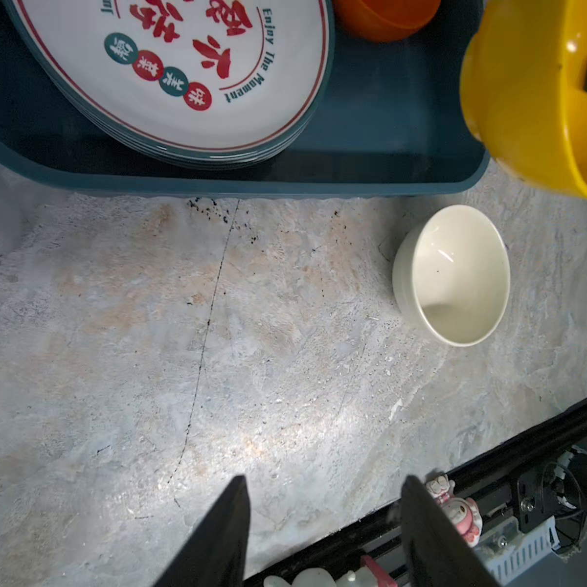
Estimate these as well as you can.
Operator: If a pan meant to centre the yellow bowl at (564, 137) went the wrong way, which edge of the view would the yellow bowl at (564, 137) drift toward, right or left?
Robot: right
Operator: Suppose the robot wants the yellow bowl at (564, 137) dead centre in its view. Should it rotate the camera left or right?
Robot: right
